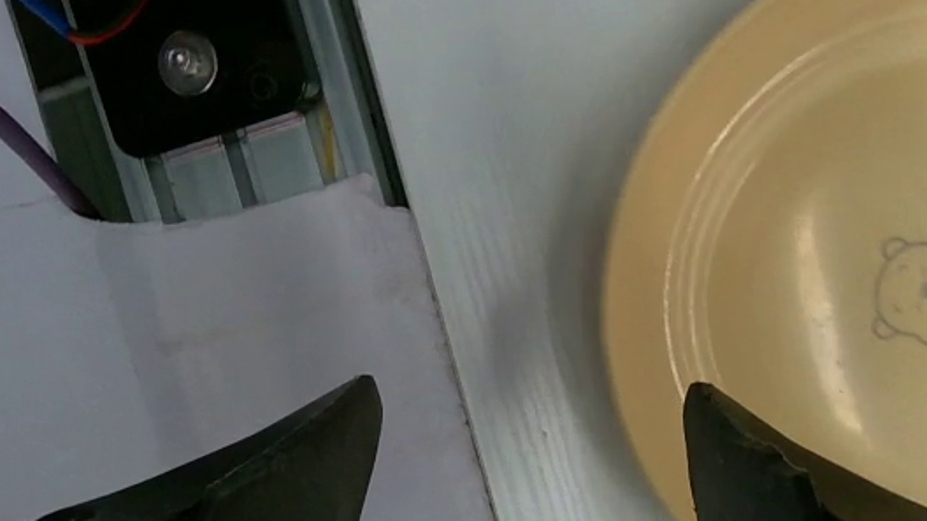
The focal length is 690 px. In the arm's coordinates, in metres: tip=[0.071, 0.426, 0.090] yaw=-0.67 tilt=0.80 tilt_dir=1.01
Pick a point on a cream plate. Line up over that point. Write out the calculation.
Cream plate: at (868, 223)
Spot straight below the gripper: (566, 352)
Offset right in the image ~ 0.089 m
Offset up in the image ~ 0.040 m
Image right, in the arm's axes = (cos(yaw), sin(yaw)) = (cos(-0.67), sin(-0.67)) = (0.784, -0.621)
Image up, in the arm's axes = (-sin(yaw), cos(yaw)) = (0.621, 0.784)
Move = offset right * image right + offset up * image up = 0.089 * (0.784, -0.621) + 0.040 * (0.621, 0.784) = (0.095, -0.024) m
Target = tip + move = (0.071, 0.426) + (0.095, -0.024) = (0.166, 0.402) m
Distance to move = sqrt(0.095**2 + (-0.024)**2) = 0.098 m
Lined up before the move (within 0.02 m)? 0.098 >= 0.02, so no
